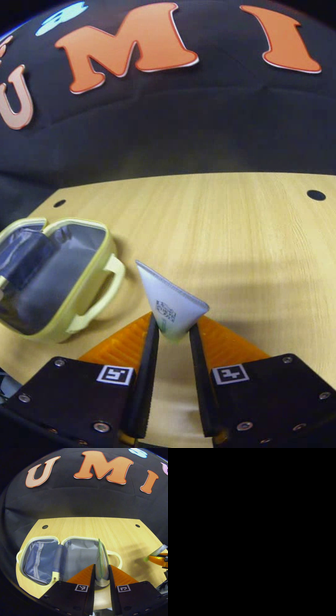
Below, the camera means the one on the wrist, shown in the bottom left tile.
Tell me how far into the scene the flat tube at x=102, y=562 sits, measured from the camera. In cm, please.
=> 11.7 cm
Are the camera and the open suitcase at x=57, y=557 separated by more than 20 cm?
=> yes
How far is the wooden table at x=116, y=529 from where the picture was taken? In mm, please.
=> 547 mm
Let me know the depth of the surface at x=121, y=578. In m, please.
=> 0.078 m
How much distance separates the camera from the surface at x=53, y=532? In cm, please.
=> 52.2 cm
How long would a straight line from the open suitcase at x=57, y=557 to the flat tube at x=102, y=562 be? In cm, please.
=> 23.6 cm
